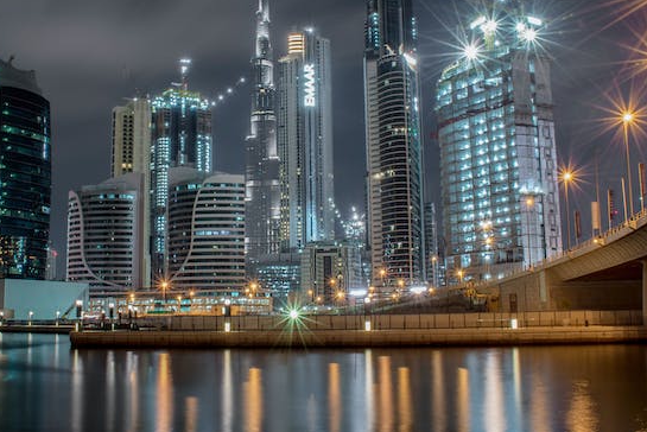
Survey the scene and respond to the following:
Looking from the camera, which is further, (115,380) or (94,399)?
(115,380)

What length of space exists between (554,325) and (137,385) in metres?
47.5

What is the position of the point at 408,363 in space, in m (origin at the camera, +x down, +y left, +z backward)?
(9.73, -5.60, -57.19)

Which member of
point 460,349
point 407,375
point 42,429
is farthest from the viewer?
point 460,349

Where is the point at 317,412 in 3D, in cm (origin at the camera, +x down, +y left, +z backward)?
(751, 26, -3310)

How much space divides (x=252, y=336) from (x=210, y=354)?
9222 mm

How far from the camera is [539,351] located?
225ft

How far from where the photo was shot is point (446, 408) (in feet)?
109

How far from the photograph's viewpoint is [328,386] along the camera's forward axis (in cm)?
4292

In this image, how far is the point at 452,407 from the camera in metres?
33.7

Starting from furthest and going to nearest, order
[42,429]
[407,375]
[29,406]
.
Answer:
[407,375] → [29,406] → [42,429]

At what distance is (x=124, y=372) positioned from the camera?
54.3m

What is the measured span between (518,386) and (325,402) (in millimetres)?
10927

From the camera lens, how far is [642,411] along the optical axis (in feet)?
107

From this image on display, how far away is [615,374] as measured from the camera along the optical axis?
47.7 m

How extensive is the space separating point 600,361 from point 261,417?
107ft

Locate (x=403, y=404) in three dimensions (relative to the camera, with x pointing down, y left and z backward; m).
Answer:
(7.57, -3.18, -35.02)

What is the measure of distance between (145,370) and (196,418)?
24148mm

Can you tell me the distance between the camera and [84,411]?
34.9 metres

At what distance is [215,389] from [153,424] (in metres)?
11.4

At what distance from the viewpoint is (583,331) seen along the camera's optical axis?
78.3 m

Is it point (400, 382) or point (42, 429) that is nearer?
point (42, 429)
